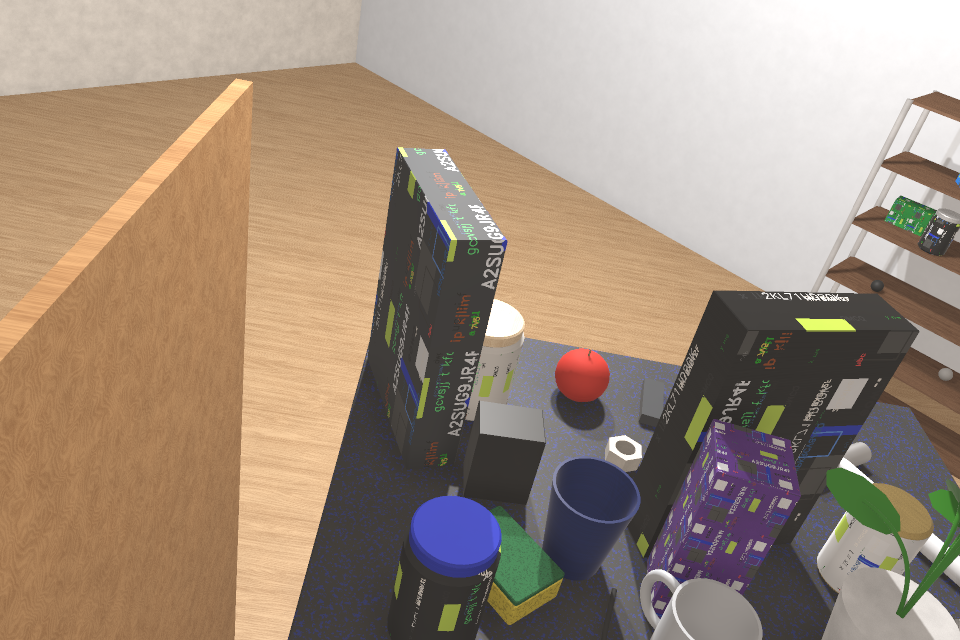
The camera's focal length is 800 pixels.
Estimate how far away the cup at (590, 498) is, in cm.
77.9
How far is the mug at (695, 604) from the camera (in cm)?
73.4
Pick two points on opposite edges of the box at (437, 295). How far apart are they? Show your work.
Actual size ≈ 32.6 cm
Edges: (413, 468), (456, 166)
Size in the image = √((456 − 413)² + (468 − 166)²) = 305 px
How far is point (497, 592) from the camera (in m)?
0.736
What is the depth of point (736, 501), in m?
0.676
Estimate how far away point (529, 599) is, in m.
0.731
